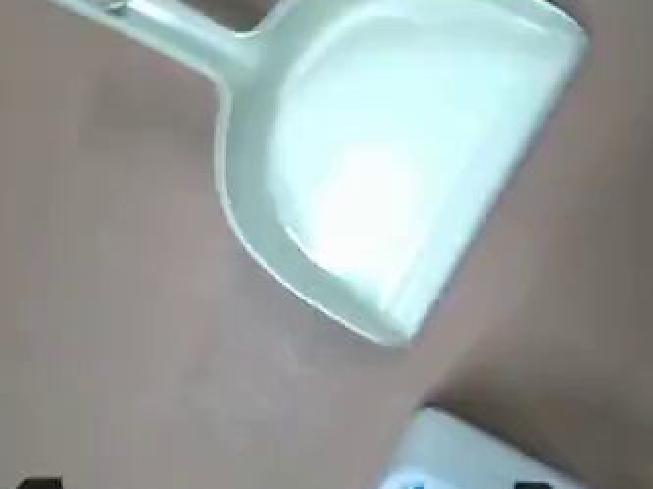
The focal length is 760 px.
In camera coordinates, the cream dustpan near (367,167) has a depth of 50.1 cm.
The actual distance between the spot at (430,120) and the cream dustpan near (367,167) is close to 5.1 cm.
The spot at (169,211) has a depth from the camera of 53.3 cm.
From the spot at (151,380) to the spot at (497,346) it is 24.6 cm.
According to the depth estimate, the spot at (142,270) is 54.3 cm from the camera.
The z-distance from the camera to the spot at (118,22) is 50.0 cm.
